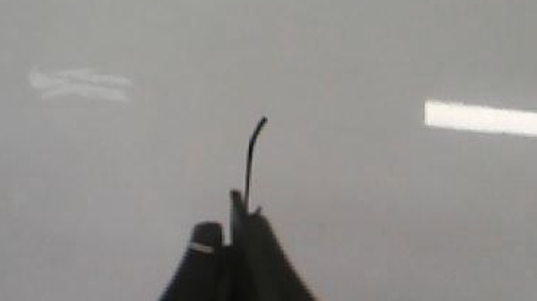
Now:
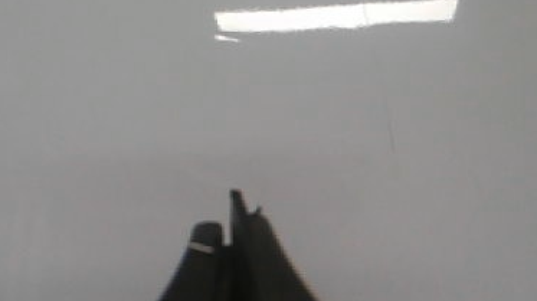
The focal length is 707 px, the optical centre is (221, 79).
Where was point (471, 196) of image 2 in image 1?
out of view
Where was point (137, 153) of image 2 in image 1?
out of view
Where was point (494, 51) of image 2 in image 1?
out of view
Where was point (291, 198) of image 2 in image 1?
out of view
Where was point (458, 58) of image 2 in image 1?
out of view
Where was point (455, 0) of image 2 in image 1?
out of view
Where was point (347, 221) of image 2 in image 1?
out of view
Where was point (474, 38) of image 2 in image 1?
out of view
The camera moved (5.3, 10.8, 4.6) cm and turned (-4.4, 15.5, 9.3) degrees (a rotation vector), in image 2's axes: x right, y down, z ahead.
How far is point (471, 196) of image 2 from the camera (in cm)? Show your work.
Same point in image 1: out of view, so can't triangulate
Estimated depth ≈ 35.4 cm
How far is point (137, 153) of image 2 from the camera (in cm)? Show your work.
Same point in image 1: out of view, so can't triangulate
Estimated depth ≈ 36.4 cm
